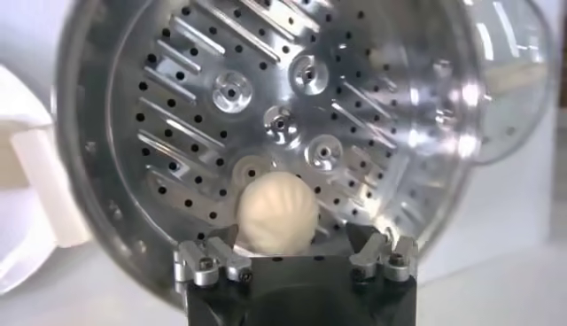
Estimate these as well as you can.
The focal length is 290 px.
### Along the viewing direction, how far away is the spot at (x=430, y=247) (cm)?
Roughly 24.4 cm from the viewpoint.

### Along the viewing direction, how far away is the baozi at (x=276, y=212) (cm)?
Roughly 23.7 cm from the viewpoint.

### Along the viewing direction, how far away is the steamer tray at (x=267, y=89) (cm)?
Roughly 25.8 cm from the viewpoint.

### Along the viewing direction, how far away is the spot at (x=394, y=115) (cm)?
Roughly 29.7 cm from the viewpoint.

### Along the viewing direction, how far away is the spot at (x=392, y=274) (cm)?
Roughly 14.9 cm from the viewpoint.

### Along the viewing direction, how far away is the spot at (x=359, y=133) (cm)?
Roughly 29.0 cm from the viewpoint.

